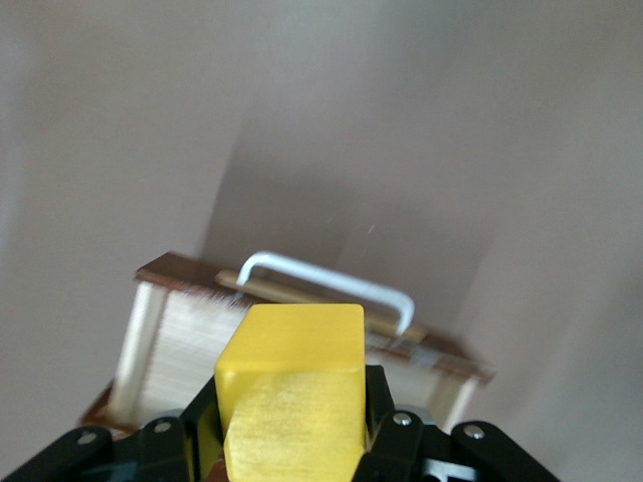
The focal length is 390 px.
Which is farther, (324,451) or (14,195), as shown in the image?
(14,195)

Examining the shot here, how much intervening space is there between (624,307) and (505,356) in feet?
0.573

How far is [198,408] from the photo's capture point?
124 mm

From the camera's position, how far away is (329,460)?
0.133 metres

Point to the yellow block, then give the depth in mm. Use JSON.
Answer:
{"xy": [294, 381], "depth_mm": 130}

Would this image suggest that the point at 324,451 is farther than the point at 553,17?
No

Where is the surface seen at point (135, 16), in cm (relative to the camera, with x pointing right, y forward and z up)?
(-21.1, 43.1, 25.3)

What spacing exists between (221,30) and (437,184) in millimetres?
312

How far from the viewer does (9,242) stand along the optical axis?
488mm

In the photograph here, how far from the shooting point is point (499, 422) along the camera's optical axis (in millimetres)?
578

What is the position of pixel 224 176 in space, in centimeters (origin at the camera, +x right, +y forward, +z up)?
(-12.2, 47.7, 8.2)

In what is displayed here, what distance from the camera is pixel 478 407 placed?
1.871ft

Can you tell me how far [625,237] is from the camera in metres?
0.508

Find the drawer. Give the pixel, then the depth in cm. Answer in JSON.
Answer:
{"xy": [190, 341], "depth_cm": 40.2}

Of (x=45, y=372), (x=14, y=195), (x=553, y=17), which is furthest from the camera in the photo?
(x=45, y=372)

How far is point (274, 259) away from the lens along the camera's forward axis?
35.6 centimetres

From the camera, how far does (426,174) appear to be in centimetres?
48.4

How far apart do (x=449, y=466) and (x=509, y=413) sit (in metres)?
0.567

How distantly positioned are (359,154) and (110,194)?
0.311m
